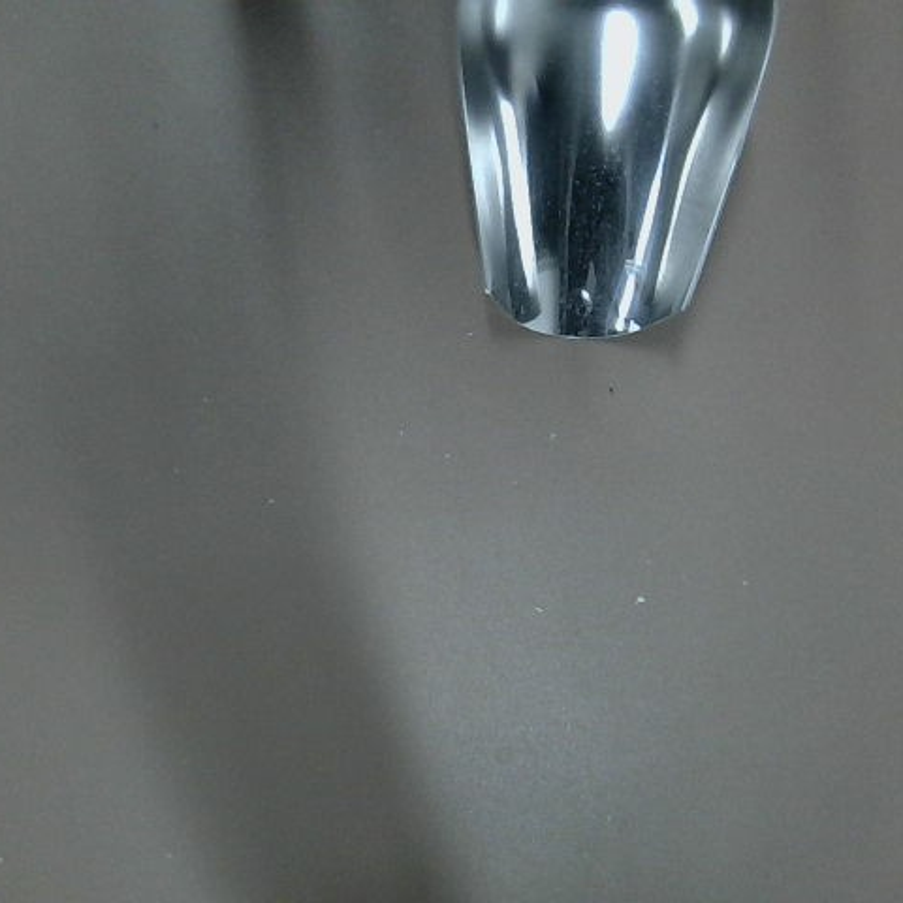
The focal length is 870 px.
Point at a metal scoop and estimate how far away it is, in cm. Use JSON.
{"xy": [610, 111], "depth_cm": 28.2}
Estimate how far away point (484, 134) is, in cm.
28.2
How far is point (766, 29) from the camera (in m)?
0.28
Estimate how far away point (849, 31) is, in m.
0.30
